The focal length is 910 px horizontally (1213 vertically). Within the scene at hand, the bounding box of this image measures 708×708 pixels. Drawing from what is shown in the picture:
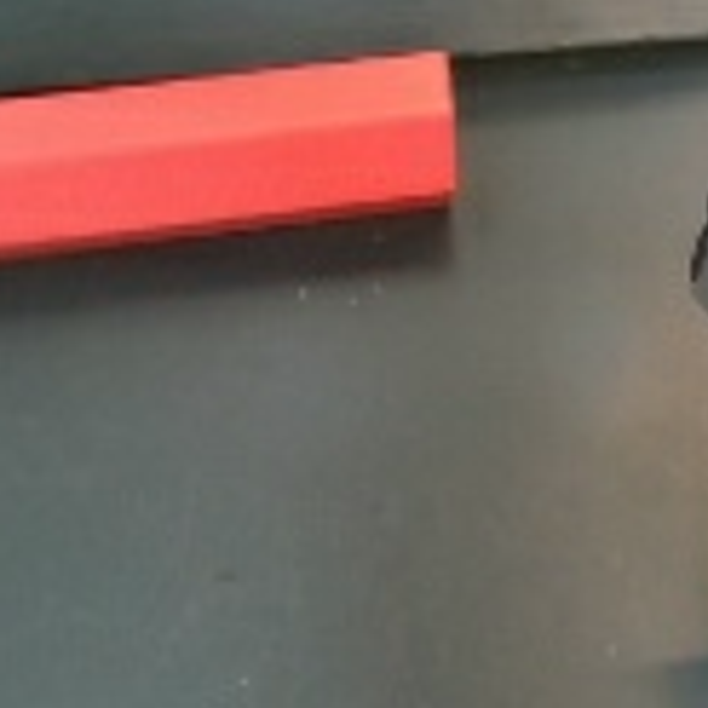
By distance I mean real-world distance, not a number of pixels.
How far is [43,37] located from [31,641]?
13.1 cm

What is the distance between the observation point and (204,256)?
0.252 meters

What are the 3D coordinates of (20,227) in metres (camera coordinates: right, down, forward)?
(-0.085, -0.025, 0.240)

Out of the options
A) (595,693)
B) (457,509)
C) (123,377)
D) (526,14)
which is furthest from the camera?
(526,14)

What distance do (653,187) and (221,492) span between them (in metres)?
0.133

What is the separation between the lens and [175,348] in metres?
0.241

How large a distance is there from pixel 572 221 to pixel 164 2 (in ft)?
0.420

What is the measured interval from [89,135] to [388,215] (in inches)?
3.14

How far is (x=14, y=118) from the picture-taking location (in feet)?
0.786

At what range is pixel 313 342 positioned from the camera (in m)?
0.237

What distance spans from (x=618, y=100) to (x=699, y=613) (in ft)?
0.395

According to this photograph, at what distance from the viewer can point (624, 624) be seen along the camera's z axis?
200mm

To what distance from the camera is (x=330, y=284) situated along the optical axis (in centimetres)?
24.5

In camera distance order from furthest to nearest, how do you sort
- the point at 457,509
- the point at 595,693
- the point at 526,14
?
1. the point at 526,14
2. the point at 457,509
3. the point at 595,693

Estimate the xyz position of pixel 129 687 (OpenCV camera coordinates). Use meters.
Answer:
(-0.047, 0.053, 0.205)

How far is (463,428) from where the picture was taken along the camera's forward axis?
22.3 cm

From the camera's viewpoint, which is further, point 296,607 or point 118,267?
point 118,267

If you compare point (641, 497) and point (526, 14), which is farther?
point (526, 14)

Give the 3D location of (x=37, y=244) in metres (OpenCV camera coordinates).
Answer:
(-0.085, -0.023, 0.254)

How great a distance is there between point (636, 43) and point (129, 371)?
0.161 meters

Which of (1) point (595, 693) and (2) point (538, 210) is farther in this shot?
(2) point (538, 210)

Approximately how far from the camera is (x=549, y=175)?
0.254 metres

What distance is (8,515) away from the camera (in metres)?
0.225
